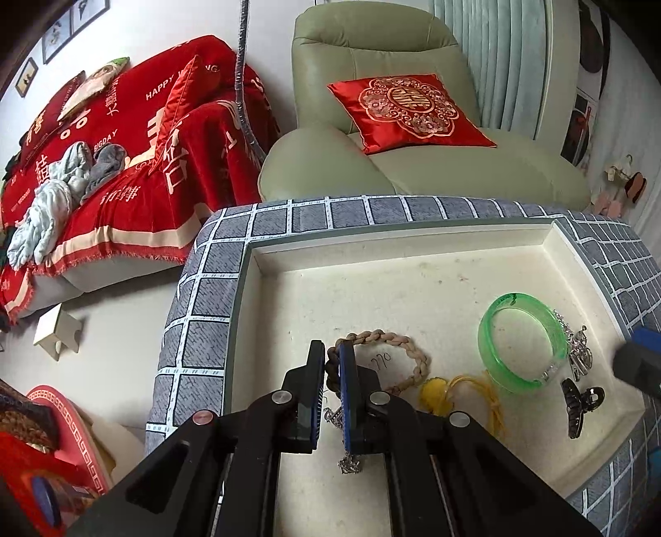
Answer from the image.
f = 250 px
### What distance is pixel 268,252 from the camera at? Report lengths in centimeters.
Estimated at 18.6 centimeters.

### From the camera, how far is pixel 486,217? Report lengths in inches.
About 9.4 inches from the camera.

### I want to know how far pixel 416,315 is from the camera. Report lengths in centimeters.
16.7 centimeters or so.

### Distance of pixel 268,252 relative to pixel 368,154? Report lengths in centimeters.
54.5 centimeters

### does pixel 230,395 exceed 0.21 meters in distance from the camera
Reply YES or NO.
NO

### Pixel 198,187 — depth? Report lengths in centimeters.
That's 56.7 centimeters.

